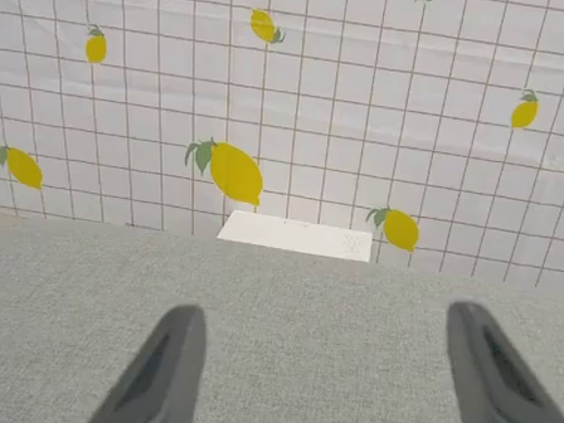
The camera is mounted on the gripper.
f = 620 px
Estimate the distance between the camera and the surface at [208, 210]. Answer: 95.1 centimetres
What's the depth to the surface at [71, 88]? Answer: 90.6 centimetres
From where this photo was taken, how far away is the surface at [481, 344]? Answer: 9.0 centimetres
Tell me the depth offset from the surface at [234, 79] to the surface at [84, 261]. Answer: -48.0 centimetres
